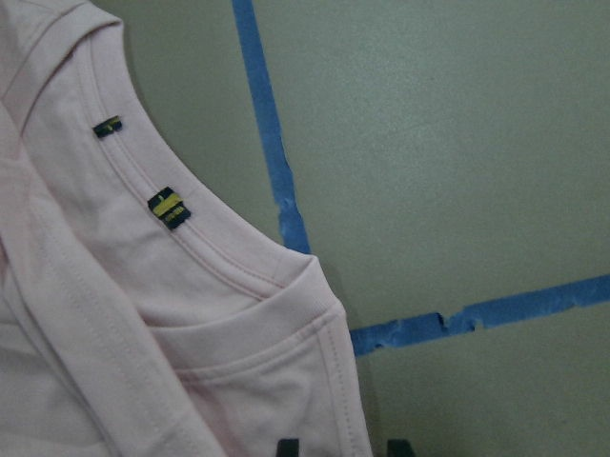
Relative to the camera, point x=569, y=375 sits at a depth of 16.1 cm.
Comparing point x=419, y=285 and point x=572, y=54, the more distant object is point x=572, y=54.
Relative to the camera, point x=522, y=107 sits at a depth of 19.7 cm.
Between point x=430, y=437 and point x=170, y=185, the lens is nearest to point x=430, y=437.
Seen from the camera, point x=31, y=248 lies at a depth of 17.3 cm.
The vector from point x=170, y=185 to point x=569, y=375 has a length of 17.3 cm.
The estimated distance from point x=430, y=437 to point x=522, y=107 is 14.5 cm.
